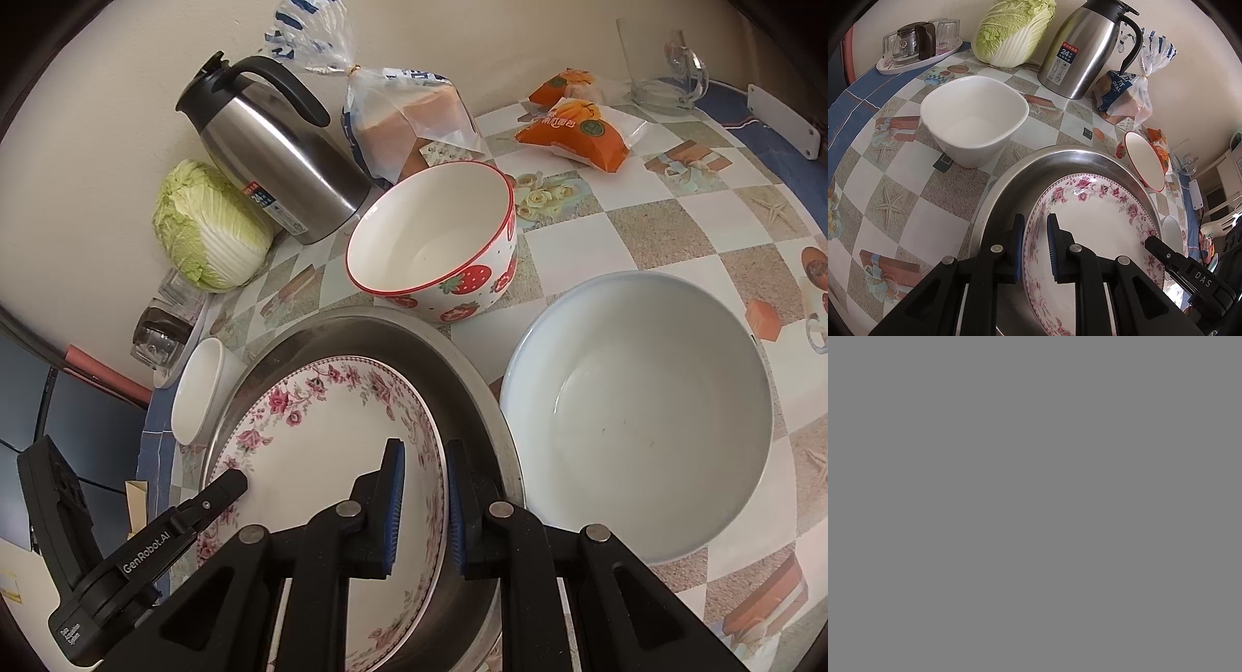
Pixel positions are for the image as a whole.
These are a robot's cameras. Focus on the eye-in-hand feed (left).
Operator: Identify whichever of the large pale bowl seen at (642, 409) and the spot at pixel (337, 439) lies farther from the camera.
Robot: The spot at pixel (337, 439)
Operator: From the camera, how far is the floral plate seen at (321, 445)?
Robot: 18.7 centimeters
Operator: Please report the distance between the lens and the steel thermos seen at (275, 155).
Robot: 26.1 centimeters
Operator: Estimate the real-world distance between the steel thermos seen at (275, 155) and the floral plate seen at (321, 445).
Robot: 30.0 centimeters
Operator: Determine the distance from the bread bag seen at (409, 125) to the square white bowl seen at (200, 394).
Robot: 35.1 centimeters
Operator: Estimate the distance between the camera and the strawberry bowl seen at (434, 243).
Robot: 24.7 centimeters
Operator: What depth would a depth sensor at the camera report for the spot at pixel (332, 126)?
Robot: 31.4 centimeters
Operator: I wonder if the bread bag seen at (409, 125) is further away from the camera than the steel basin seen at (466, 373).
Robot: Yes
